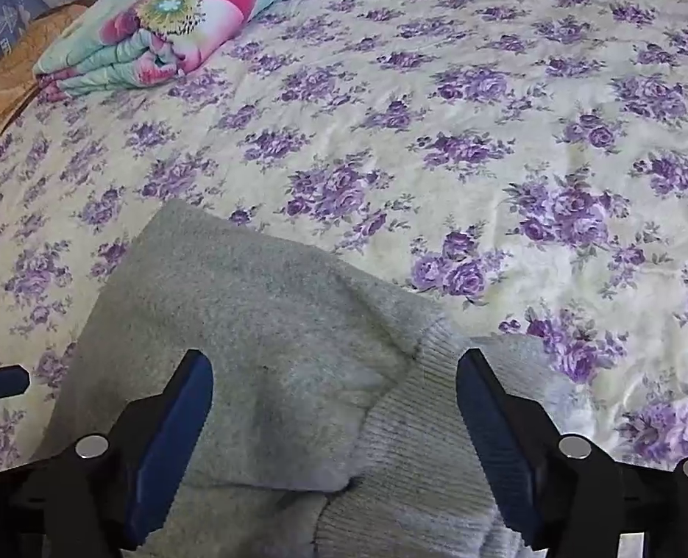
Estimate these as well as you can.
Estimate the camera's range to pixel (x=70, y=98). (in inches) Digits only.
24.7
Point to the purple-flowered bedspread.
(x=555, y=109)
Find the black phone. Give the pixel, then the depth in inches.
Not in the image.
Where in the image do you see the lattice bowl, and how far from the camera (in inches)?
Not in the image.
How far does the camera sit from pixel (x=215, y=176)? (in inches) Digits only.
14.4
